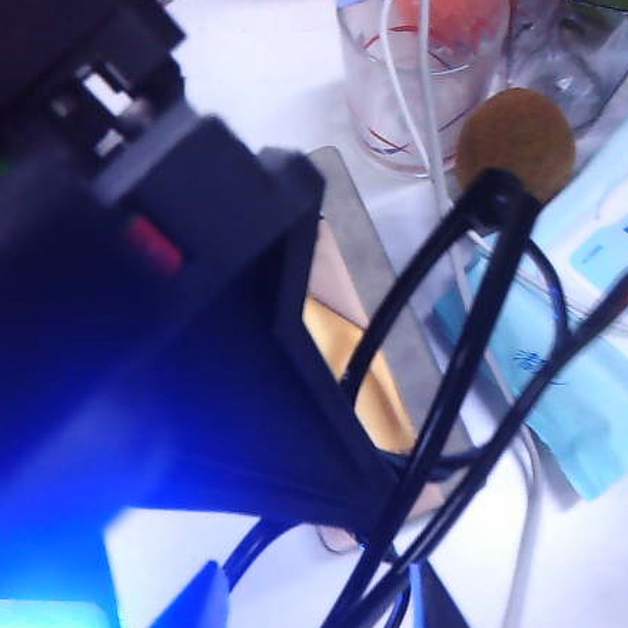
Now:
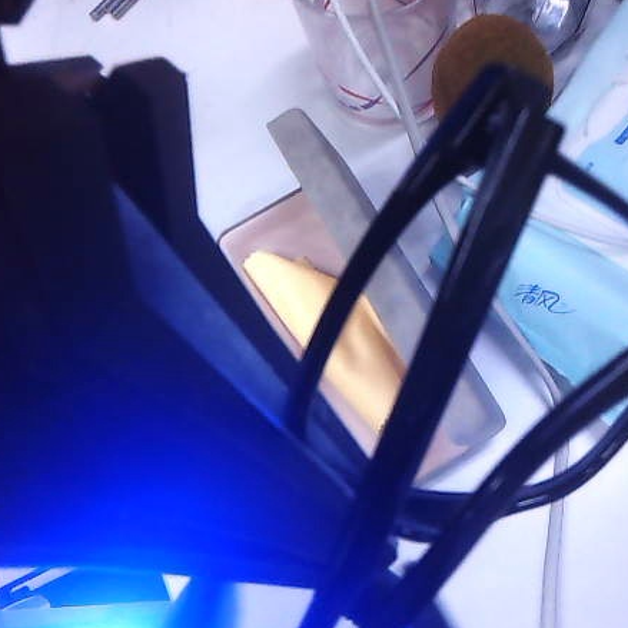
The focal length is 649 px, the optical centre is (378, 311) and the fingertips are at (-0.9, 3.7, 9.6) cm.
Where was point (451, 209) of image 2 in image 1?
[463, 263]
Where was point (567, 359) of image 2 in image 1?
[552, 429]
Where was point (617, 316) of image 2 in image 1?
[607, 395]
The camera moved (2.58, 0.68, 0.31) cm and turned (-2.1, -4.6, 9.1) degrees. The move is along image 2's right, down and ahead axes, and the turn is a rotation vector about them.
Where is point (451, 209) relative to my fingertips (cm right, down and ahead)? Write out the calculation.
Match in image 1: (463, 263)
Lens distortion: small
Corrected for the turn = (463, 263) rotated by (2.1, 4.6, -9.1) degrees = (506, 221)
Parallax in x = 506 - 451 = 55 px
Pixels from centre = 506 - 378 = 128 px
Depth = (focal length * move right - pixels from centre * move ahead) / parallax = (649 * 2.58 - 128 * 0.31) / 55 = (1674.42 - 39.68) / 55 = 1634.74 / 55 = 29.7 cm
Right of the camera = (x - centre x) * depth / focal length = (451 - 378) * 29.7 / 649 = 3.3 cm
Down from the camera = (y - centre y) * depth / focal length = (209 - 311) * 29.7 / 649 = -4.7 cm
From the fingertips = (right, down, depth) - fingertips = (3.3, -4.7, 29.7) - (-0.9, 3.7, 9.6) = (4.2, -8.4, 20.1) cm
Between the fingers? no
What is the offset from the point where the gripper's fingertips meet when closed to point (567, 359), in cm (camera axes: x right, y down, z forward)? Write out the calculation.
Match in image 1: (552, 429)
Lens distortion: small
Corrected for the turn = (552, 429) rotated by (2.1, 4.6, -9.1) degrees = (623, 374)
Parallax in x = 623 - 567 = 56 px
Pixels from centre = 623 - 378 = 245 px
Depth = (focal length * move right - pixels from centre * move ahead) / parallax = (649 * 2.58 - 245 * 0.31) / 56 = (1674.42 - 75.95) / 56 = 1598.47 / 56 = 28.5 cm
Right of the camera = (x - centre x) * depth / focal length = (567 - 378) * 28.5 / 649 = 8.3 cm
Down from the camera = (y - centre y) * depth / focal length = (359 - 311) * 28.5 / 649 = 2.1 cm
From the fingertips = (right, down, depth) - fingertips = (8.3, 2.1, 28.5) - (-0.9, 3.7, 9.6) = (9.2, -1.6, 18.9) cm
Between the fingers? no
